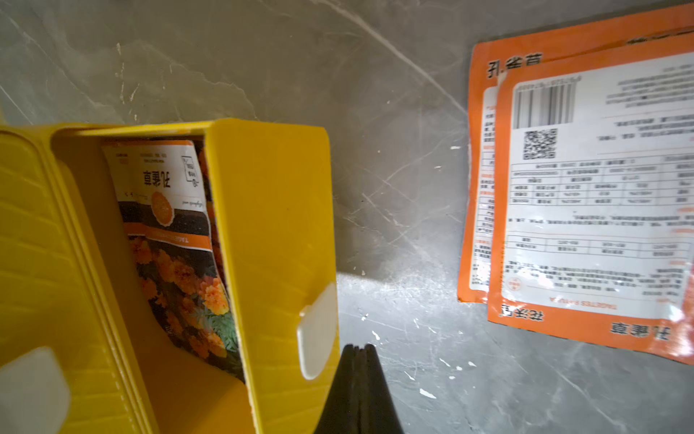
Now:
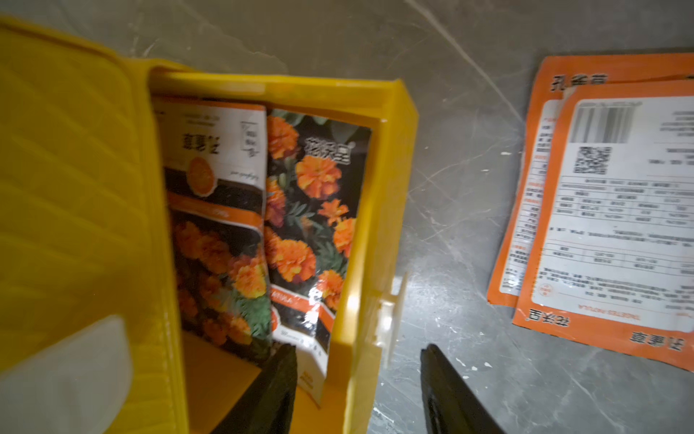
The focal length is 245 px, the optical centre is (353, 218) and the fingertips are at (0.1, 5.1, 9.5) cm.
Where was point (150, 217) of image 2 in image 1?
[76, 259]
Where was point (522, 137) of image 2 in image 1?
[467, 129]
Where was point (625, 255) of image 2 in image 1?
[590, 241]
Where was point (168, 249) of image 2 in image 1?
[101, 284]
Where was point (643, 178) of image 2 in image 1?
[595, 157]
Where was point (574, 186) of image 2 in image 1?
[525, 174]
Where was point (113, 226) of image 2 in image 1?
[36, 272]
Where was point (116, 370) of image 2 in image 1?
[50, 395]
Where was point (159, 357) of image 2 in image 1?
[110, 378]
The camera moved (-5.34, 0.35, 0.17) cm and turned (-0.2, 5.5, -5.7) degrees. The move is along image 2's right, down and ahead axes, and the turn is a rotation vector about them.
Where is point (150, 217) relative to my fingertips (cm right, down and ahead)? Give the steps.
Same point in image 1: (76, 259)
Lens distortion: small
Corrected for the turn = (76, 259) rotated by (0.2, -5.5, 5.7) degrees = (13, 231)
Parallax in x = 13 - 150 = -137 px
Pixels from centre = 13 - 353 = -340 px
Depth = (focal length · move right - pixels from centre · move ahead) / parallax = (245 · (-5.34) - (-340) · 0.17) / (-137) = (-1308.3 - (-57.8)) / (-137) = -1250.5 / (-137) = 9.1 cm
Right of the camera = (x - centre x) · depth / focal length = (150 - 353) · 9.1 / 245 = -7.5 cm
Down from the camera = (y - centre y) · depth / focal length = (217 - 218) · 9.1 / 245 = 0.0 cm
From the fingertips = (right, down, depth) - fingertips = (-7.5, 0.0, 9.1) - (0.1, 5.1, 9.5) = (-7.6, -5.1, -0.4) cm
Between the fingers? no
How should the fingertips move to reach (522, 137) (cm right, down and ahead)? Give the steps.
Same point in image 1: (467, 129)
Lens distortion: small
Corrected for the turn = (467, 129) rotated by (0.2, -5.5, 5.7) degrees = (448, 142)
Parallax in x = 448 - 522 = -74 px
Pixels from centre = 448 - 353 = 95 px
Depth = (focal length · move right - pixels from centre · move ahead) / parallax = (245 · (-5.34) - 95 · 0.17) / (-74) = (-1308.3 - 16.15) / (-74) = -1324.45 / (-74) = 17.9 cm
Right of the camera ≈ 12.3 cm
Down from the camera ≈ -5.6 cm
From the fingertips = (right, down, depth) - fingertips = (12.3, -5.6, 17.9) - (0.1, 5.1, 9.5) = (12.2, -10.7, 8.4) cm
Between the fingers? no
